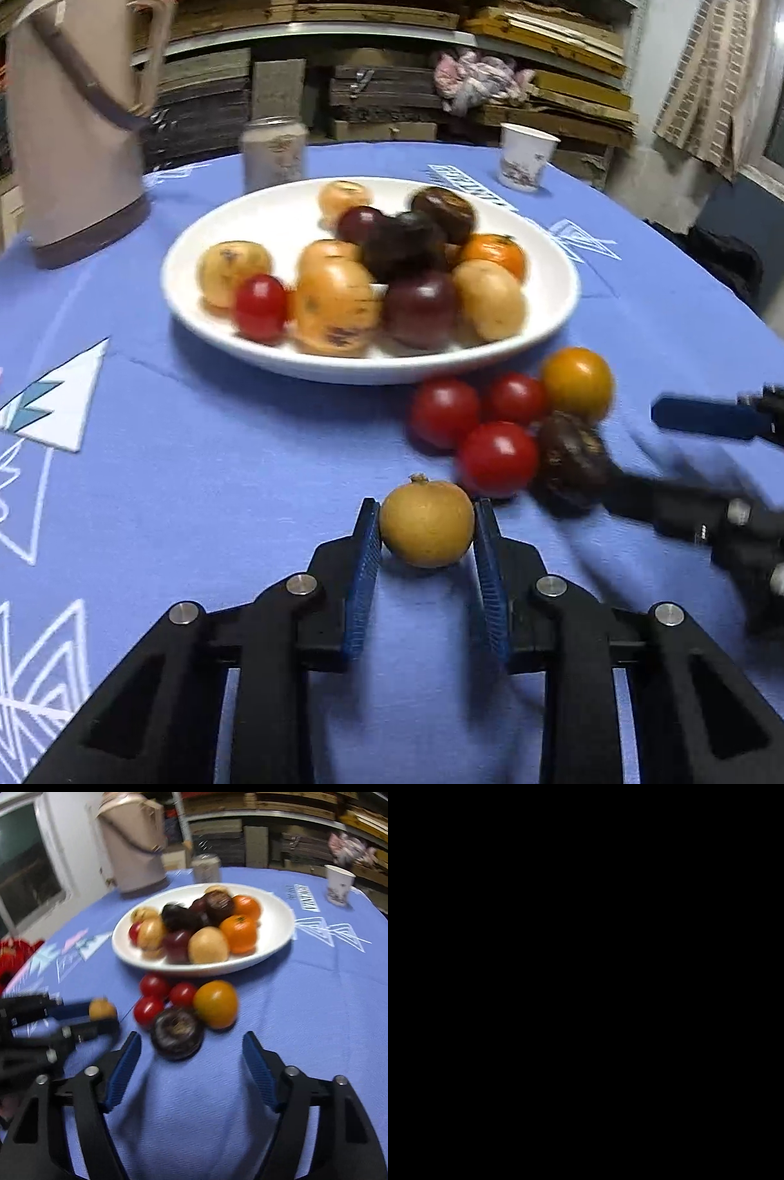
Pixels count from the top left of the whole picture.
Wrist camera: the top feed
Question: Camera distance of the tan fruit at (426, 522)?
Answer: Around 104 mm.

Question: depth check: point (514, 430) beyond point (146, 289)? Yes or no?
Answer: No.

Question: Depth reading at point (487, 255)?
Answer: Around 209 mm.

